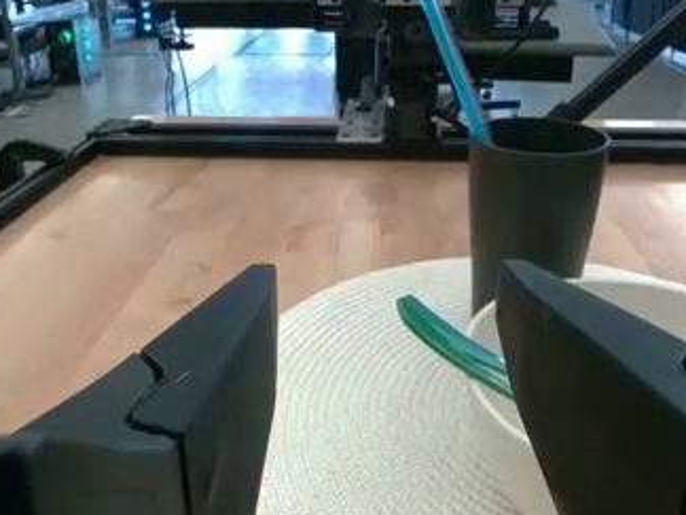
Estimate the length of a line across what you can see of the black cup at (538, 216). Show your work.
Real size: about 6.7 cm
Edge pixels: (471, 216), (596, 216)
Size in pixels = 596 - 471 = 125 px
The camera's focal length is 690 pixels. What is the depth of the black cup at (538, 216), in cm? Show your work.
Distance from the camera = focal length * real size / size in pixels = 690 * 6.7 / 125 = 37.0 cm
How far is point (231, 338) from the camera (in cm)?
7.8
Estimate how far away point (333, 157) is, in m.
0.768
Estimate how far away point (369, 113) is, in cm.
85.0
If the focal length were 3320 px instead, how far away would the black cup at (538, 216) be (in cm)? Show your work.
Distance from the camera = focal length * real size / size in pixels = 3320 * 6.7 / 125 = 178.0 cm
